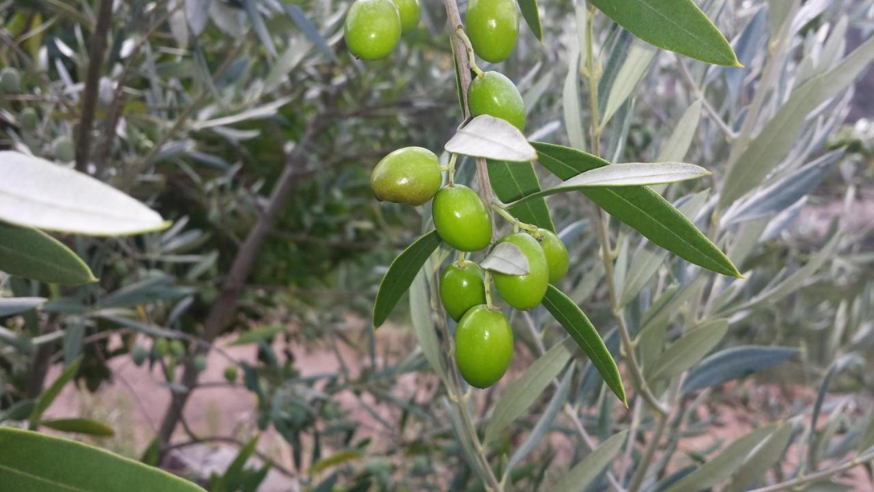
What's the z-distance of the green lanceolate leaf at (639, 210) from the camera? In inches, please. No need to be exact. The camera is 9 inches from the green lanceolate leaf at (639, 210).
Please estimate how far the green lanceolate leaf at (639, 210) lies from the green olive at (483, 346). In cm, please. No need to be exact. That's roughly 6 centimeters.
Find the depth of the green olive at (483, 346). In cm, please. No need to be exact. 25 centimeters, roughly.
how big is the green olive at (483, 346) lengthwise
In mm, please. Roughly 23 millimeters at its longest.
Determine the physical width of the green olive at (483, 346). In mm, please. Somewhere near 16 millimeters.
